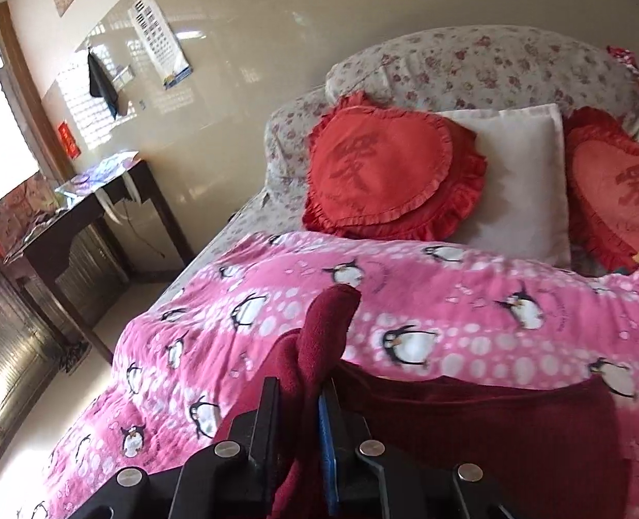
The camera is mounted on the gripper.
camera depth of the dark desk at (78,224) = 1.17 meters
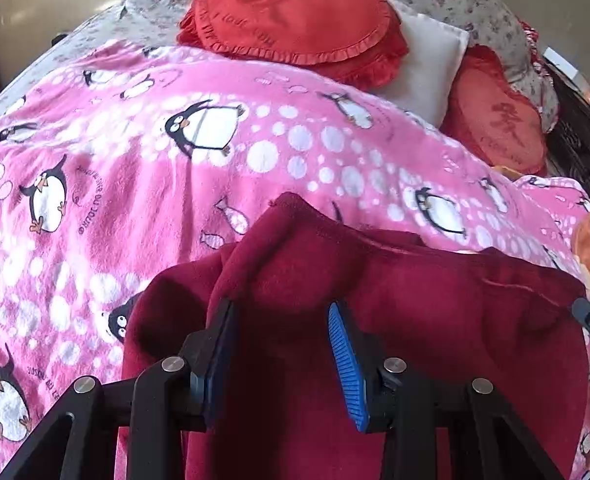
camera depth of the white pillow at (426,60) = 0.51 meters
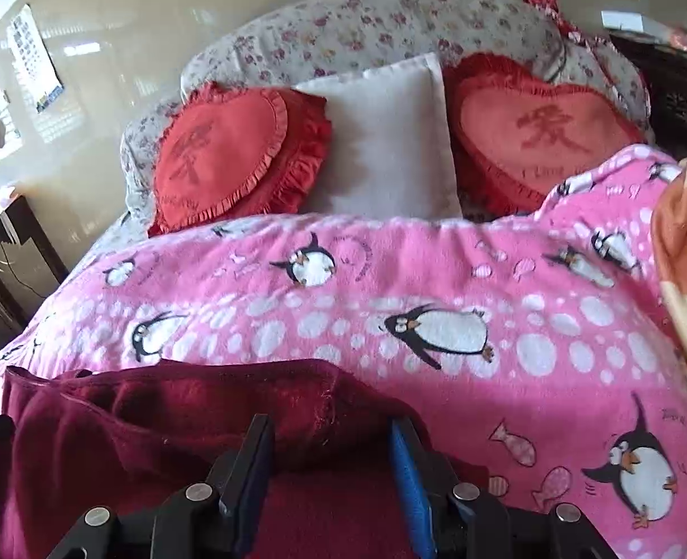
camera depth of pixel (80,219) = 1.23 meters
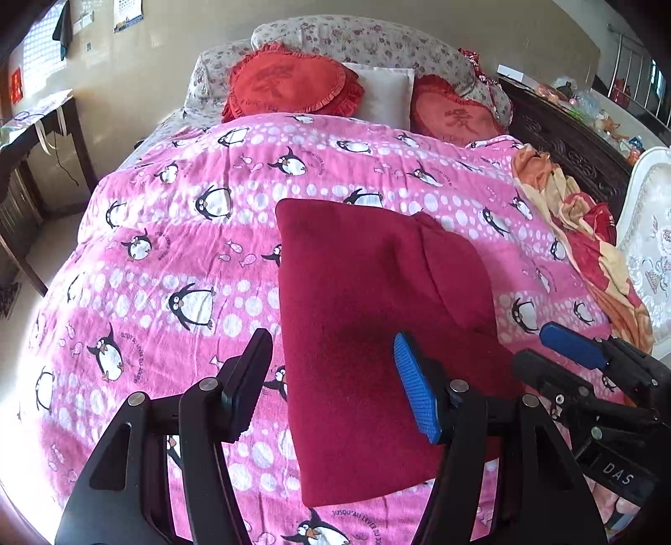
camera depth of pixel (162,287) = 0.23 meters
